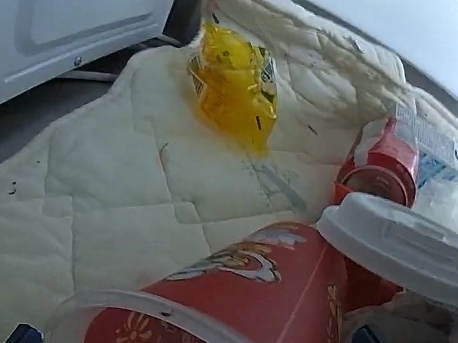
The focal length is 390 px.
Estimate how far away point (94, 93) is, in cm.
29.2
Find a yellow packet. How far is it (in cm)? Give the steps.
Location: (231, 70)
Endpoints: (188, 69), (277, 105)
Span in the image = sqrt((277 - 188)^2 + (105 - 69)^2) = 96 px
Physical span ≈ 7.7 cm
Depth = focal length * physical span / span in the image = 390 * 7.7 / 96 = 31.3 cm
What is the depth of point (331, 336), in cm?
11.3
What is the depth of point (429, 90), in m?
0.380
